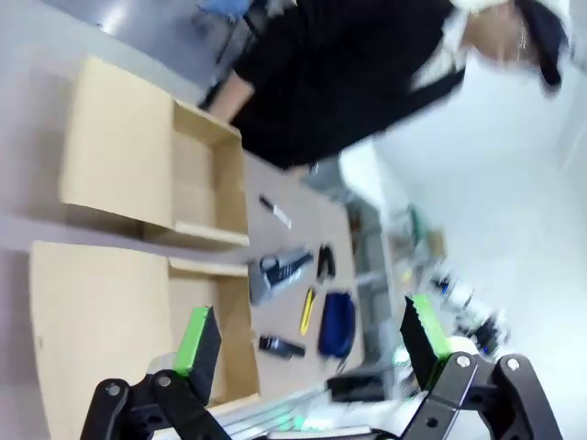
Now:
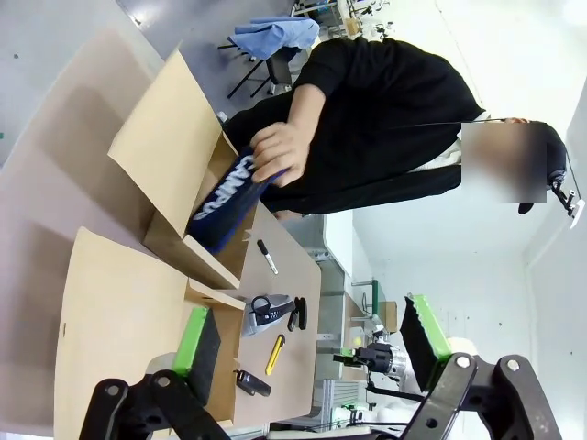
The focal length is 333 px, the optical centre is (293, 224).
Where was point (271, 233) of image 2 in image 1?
[275, 185]
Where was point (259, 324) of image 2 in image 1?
[273, 285]
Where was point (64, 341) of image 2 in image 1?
[43, 355]
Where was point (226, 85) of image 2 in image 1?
[211, 53]
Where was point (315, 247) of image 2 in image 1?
[336, 189]
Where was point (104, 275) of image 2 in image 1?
[69, 281]
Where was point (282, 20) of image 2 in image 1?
out of view
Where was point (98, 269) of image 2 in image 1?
[61, 277]
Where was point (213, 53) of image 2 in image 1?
[188, 28]
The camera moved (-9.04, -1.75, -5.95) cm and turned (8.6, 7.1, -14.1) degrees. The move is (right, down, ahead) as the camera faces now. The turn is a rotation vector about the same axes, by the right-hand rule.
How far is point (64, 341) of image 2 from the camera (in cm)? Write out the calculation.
In image 1: (43, 355)
Lens distortion: too large to triangulate
Estimated depth ≈ 26.5 cm
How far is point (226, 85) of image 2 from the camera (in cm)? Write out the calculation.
In image 1: (211, 53)
Lens distortion: too large to triangulate
Estimated depth ≈ 246.8 cm
